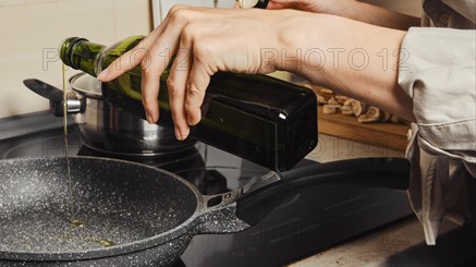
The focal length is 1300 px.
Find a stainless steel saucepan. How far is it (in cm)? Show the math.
Position in the image: (109, 121)
Endpoints: (26, 80), (185, 149)
Apparent span = √((185 − 26)² + (149 − 80)²) = 173 px
Actual span ≈ 19.1 cm
Distance from the camera = focal length × actual span ÷ apparent span = 1300 × 19.1 ÷ 173 = 143.5 cm
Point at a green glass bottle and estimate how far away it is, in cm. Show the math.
Position in the image: (226, 106)
Endpoints: (60, 53), (315, 138)
Apparent span = √((315 − 60)² + (138 − 53)²) = 269 px
Actual span ≈ 23.6 cm
Distance from the camera = focal length × actual span ÷ apparent span = 1300 × 23.6 ÷ 269 = 114.1 cm
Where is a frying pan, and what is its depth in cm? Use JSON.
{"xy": [113, 209], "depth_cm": 128.3}
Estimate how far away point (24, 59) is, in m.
1.515
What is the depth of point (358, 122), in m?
1.540
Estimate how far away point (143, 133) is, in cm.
143.2
